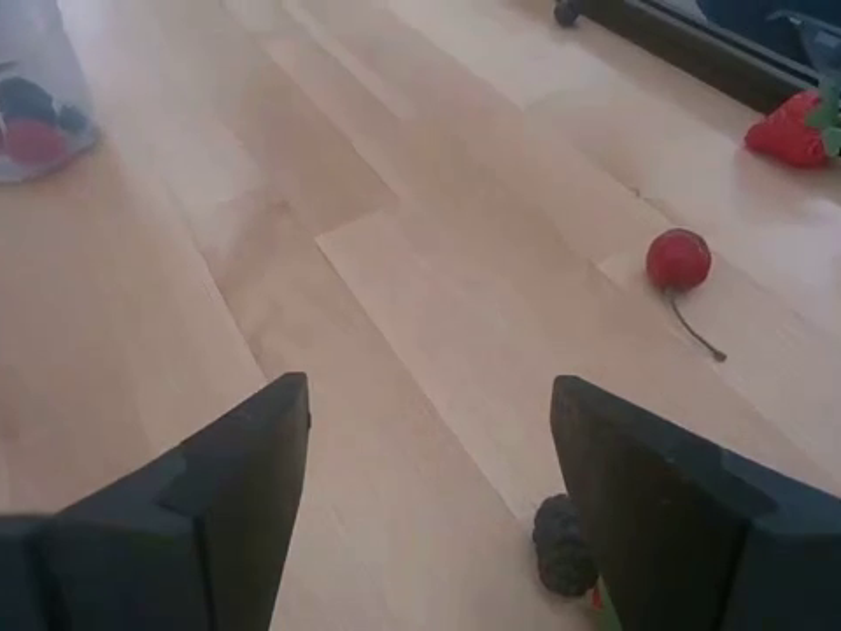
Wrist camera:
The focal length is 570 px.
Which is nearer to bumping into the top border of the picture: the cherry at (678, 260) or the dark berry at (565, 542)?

the cherry

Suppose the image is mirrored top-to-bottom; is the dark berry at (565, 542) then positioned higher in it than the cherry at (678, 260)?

yes

